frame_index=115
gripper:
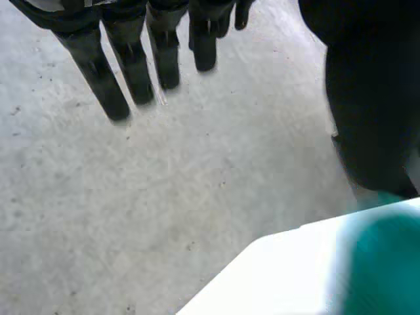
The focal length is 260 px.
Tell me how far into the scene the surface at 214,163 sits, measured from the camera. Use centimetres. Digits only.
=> 87
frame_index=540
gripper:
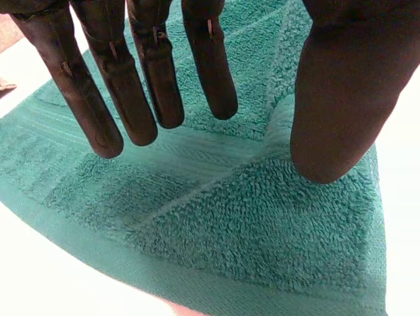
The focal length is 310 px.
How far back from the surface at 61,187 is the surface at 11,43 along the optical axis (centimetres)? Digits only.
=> 41
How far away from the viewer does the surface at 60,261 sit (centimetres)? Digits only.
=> 19
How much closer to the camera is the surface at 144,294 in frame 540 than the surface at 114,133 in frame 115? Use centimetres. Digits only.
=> 53
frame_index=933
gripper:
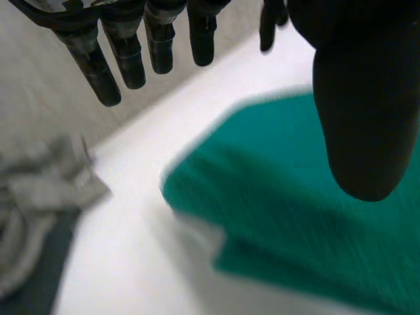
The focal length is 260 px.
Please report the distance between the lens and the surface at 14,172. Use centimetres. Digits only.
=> 47
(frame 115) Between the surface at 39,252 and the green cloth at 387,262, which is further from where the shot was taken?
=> surface at 39,252
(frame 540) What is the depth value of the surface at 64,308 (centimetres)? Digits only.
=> 16
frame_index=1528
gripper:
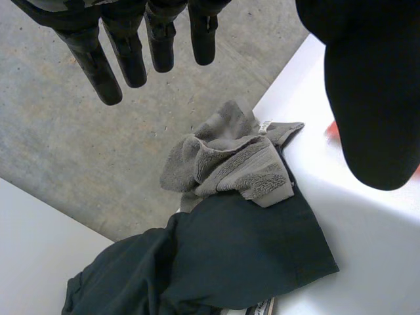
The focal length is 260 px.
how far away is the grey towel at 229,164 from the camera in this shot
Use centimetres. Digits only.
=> 38
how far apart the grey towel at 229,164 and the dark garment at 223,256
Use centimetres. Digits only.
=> 16
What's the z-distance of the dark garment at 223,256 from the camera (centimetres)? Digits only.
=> 25
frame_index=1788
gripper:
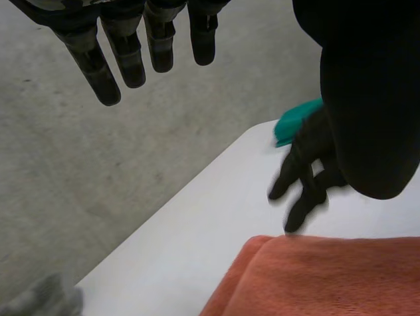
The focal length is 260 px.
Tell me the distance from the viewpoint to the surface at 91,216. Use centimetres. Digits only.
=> 62
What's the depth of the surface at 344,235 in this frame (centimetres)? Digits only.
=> 33
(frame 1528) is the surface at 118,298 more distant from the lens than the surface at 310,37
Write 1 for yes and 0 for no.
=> 0
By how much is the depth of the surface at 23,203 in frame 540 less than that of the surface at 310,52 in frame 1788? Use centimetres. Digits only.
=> 114
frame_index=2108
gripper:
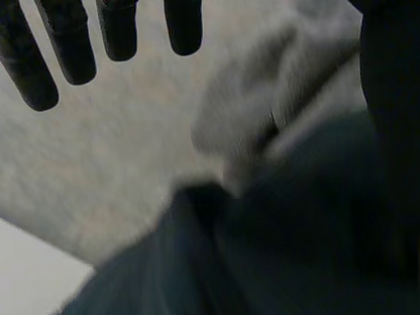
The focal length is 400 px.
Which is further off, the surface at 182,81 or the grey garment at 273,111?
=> surface at 182,81
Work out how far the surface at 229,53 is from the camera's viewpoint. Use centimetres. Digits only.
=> 55
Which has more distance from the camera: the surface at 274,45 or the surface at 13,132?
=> surface at 13,132
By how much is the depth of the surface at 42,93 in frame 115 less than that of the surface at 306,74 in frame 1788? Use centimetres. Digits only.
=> 71
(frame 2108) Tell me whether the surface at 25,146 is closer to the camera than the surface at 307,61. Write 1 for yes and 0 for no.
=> 0
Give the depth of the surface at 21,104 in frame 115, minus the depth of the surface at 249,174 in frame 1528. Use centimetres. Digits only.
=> 23
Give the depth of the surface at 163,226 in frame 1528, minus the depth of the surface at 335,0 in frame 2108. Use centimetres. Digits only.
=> 24
